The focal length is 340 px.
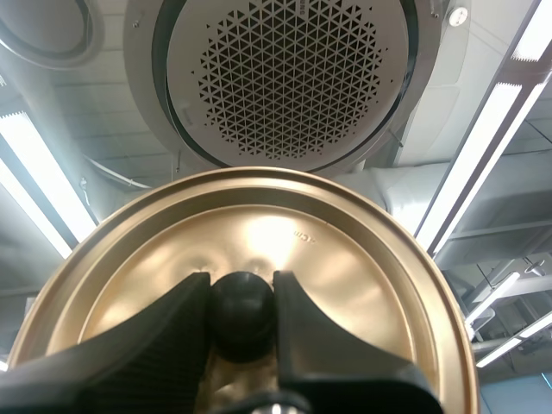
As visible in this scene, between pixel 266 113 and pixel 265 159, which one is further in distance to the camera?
pixel 265 159

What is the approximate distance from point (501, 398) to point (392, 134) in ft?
11.552

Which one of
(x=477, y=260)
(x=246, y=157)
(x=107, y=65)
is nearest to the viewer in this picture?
(x=246, y=157)

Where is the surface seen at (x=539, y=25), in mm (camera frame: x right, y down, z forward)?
(808, -568, 1047)

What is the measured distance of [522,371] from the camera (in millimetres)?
3409

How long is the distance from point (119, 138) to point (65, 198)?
0.682 metres

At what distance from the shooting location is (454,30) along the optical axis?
1.362 metres

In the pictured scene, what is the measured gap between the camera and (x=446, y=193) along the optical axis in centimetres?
162.9

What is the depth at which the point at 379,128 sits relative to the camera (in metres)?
1.222

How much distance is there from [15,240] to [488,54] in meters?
2.362

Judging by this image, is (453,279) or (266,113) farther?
(453,279)

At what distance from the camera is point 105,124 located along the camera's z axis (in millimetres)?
1903

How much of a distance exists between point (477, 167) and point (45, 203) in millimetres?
1872

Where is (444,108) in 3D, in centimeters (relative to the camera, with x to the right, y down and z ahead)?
(70.6, -42.6, 144.8)

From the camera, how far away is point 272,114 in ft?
3.546

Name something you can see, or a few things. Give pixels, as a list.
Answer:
- lid (354, 275)

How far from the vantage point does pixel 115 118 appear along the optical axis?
1.887 meters

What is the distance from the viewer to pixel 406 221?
1.871m
